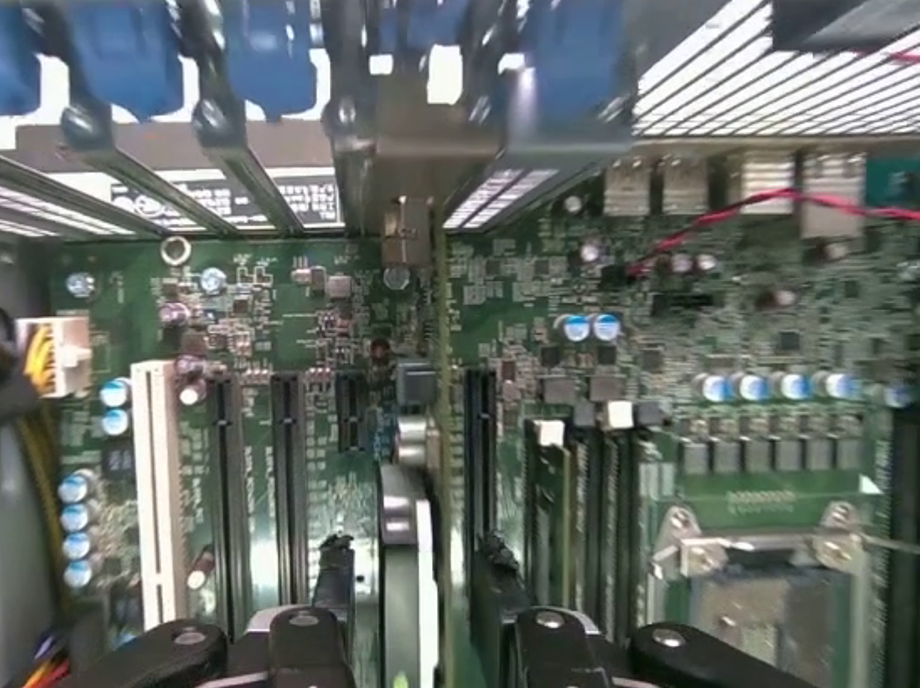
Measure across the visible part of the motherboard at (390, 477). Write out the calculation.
Real size: about 27.1 cm
Edge pixels: (61, 492), (889, 455)
Apparent size = sqrt((889 - 61)^2 + (492 - 455)^2) = 829 px
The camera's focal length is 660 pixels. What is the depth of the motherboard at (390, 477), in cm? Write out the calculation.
Depth = focal length * real size / apparent size = 660 * 27.1 / 829 = 21.6 cm
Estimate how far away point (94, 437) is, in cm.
21.0
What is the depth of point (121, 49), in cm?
8.6
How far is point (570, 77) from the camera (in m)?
0.092
